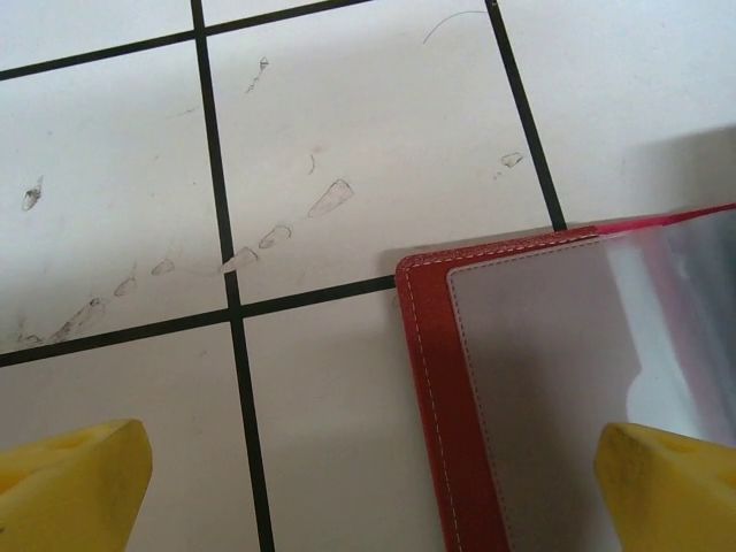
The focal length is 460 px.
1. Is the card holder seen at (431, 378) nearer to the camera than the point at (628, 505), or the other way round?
the point at (628, 505)
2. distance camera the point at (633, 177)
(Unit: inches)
around 5.4 inches
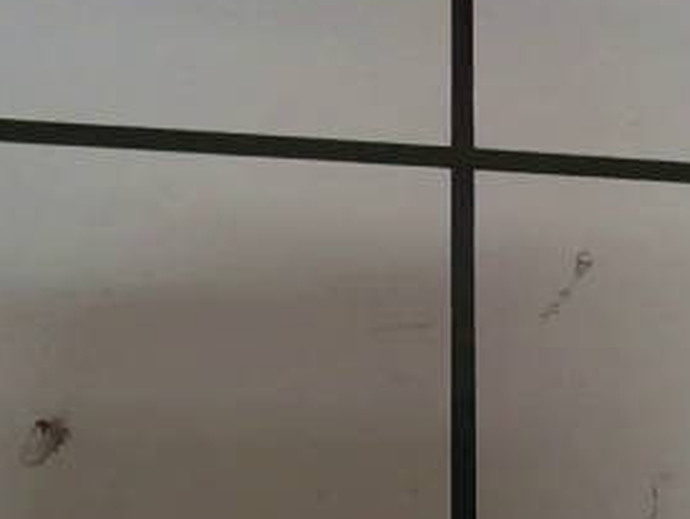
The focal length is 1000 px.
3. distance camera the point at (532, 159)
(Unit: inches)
around 6.7 inches
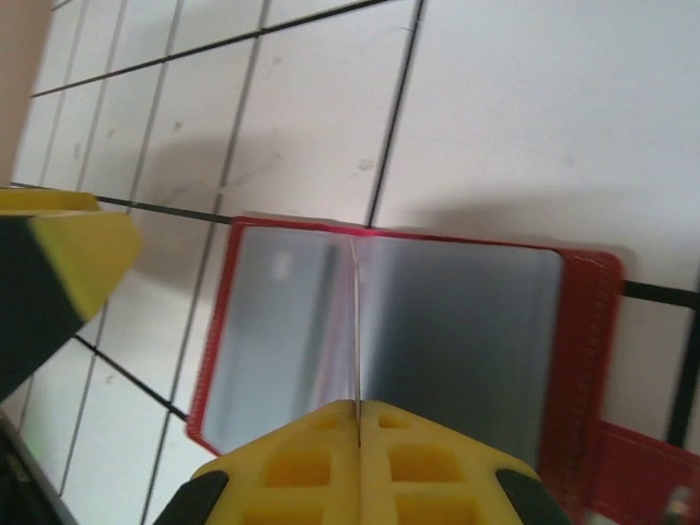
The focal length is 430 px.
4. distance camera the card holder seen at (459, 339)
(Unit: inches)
around 5.1 inches
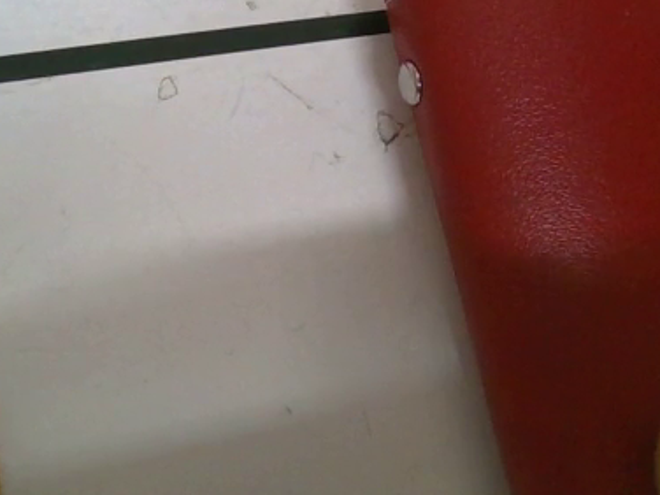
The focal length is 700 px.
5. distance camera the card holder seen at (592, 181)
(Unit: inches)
around 3.9 inches
